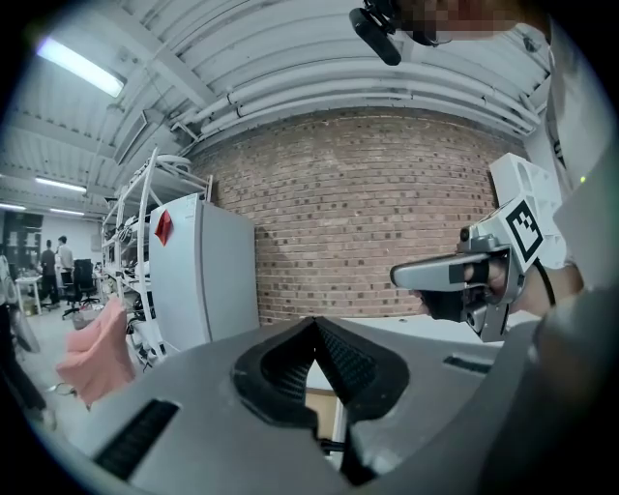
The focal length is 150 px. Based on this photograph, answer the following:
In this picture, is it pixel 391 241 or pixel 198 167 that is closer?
pixel 391 241

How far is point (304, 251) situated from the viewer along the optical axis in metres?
1.066

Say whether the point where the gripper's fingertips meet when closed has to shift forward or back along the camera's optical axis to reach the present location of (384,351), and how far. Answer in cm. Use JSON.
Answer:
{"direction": "back", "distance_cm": 5.2}

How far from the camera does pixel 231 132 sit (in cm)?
127.2

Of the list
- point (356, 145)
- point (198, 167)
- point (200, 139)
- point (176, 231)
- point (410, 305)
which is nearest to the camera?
point (176, 231)

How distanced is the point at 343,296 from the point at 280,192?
927mm

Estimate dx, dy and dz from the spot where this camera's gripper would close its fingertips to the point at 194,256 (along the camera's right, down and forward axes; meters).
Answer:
(-0.524, 0.000, 0.441)

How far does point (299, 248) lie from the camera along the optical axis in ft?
3.525

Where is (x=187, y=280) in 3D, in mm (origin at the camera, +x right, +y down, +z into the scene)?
(-575, 169, 551)

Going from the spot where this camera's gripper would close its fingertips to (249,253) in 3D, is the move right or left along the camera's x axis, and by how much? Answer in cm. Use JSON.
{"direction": "left", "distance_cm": 44.8}

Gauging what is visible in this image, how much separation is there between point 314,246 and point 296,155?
0.775m

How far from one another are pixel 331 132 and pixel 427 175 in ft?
2.780

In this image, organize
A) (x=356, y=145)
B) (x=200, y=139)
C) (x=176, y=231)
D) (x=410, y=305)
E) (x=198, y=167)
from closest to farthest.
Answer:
(x=176, y=231) → (x=410, y=305) → (x=356, y=145) → (x=200, y=139) → (x=198, y=167)

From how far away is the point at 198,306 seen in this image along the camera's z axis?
21.48 inches

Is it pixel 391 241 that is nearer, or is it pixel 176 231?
pixel 176 231

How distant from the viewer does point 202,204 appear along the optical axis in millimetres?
598

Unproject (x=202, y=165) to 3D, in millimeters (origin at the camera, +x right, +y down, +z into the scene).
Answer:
(-1252, -920, 1344)

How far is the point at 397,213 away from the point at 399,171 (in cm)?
33.3

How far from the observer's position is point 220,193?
1255 millimetres

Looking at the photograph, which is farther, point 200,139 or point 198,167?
point 198,167

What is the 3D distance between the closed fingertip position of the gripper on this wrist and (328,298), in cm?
97.6

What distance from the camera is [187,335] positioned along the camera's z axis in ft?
1.830

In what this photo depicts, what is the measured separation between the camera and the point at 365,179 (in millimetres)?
987

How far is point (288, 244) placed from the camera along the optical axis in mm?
1092

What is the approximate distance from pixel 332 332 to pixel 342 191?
1.059 m

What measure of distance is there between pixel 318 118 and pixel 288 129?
291mm

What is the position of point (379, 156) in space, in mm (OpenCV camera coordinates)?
(535, -688, 965)
